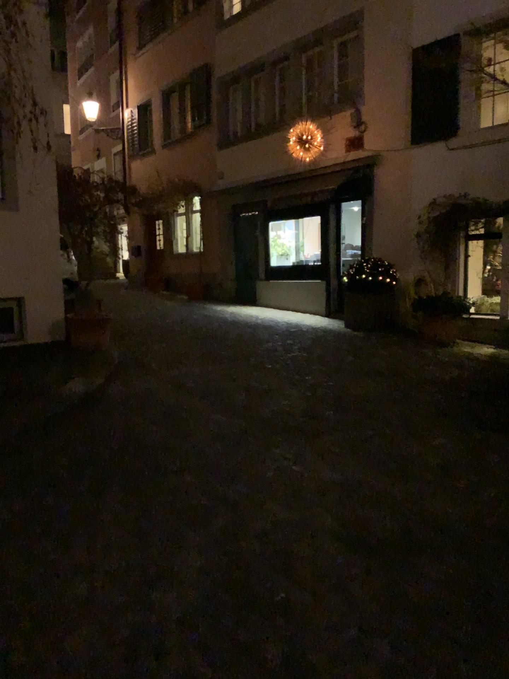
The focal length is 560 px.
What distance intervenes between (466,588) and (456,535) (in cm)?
45

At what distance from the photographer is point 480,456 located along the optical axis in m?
3.70

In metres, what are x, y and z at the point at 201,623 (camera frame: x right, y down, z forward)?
(-0.19, 1.04, 2.02)

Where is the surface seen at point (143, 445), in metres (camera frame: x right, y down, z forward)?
(-0.76, 0.78, 3.89)

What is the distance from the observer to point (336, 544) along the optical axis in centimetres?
259

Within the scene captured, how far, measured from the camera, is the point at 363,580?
2.30 metres

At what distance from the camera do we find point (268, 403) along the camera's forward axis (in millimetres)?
4938

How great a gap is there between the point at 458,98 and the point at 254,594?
159 inches

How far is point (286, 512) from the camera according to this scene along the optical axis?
291 cm

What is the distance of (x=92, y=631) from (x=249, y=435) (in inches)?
87.7

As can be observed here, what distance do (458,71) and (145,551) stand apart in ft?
13.3

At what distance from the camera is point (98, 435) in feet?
13.4

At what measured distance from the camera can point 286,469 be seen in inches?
137

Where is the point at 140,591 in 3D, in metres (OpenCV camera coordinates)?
(-0.44, 1.02, 2.22)

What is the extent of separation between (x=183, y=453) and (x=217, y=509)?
0.86 metres

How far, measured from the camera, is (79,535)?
265 centimetres

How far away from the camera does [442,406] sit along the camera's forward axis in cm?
480
